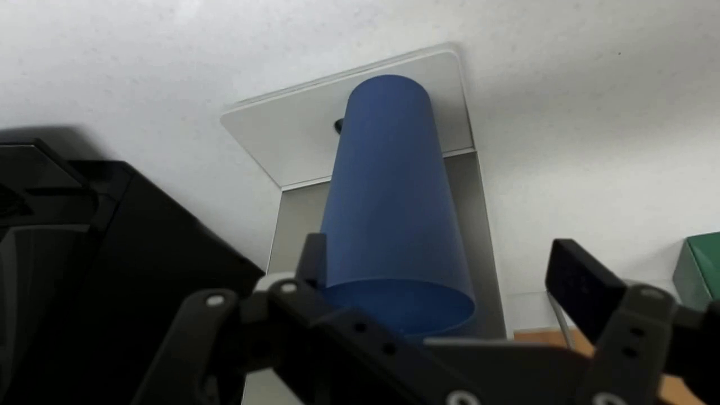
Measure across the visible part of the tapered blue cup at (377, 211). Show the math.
Actual span ≈ 7.4 cm
Edges: (321, 224), (451, 196)
Apparent span = √((451 - 321)² + (224 - 196)²) = 133 px
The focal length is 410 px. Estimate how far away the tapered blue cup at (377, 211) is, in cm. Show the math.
Distance = focal length · actual span / apparent span = 410 · 7.4 / 133 = 22.8 cm
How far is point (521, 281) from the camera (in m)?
0.573
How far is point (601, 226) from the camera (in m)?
0.453
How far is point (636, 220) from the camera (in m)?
0.440
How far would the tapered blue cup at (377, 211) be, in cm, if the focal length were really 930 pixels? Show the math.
Distance = focal length · actual span / apparent span = 930 · 7.4 / 133 = 51.7 cm
